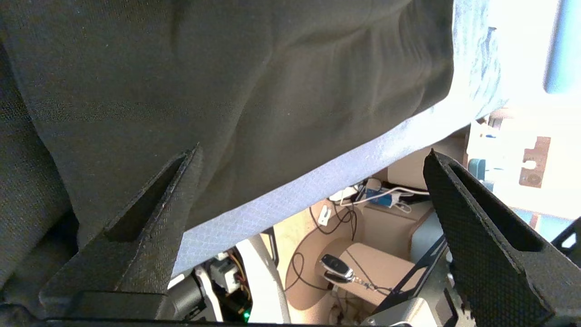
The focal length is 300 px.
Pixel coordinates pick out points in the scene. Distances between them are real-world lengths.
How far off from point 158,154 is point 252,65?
2.51 inches

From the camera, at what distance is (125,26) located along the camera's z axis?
0.126m

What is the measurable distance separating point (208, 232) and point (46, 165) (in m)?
0.141

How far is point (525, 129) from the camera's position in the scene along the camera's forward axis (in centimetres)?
126.5

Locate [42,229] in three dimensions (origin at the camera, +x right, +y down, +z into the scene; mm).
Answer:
(-102, 26, 126)

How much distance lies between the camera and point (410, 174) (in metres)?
1.382

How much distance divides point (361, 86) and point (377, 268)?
3.341 ft

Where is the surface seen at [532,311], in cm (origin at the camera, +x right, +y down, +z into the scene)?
(5.3, 3.2, 6.6)

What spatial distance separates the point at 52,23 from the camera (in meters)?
0.110

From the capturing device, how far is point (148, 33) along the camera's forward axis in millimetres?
131

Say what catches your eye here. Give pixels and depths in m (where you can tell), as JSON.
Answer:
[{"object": "key fob", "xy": [337, 268], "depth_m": 0.505}, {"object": "garment", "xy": [226, 67], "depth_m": 0.148}, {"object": "bed sheet", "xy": [340, 167]}]

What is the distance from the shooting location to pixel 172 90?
0.459 ft

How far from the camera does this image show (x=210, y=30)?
0.142 metres

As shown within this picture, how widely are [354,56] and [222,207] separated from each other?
0.169m

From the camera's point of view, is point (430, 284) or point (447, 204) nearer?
point (447, 204)

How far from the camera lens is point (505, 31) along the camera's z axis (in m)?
0.853

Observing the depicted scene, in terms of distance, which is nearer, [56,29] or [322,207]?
[56,29]

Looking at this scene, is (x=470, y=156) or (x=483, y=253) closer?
(x=483, y=253)
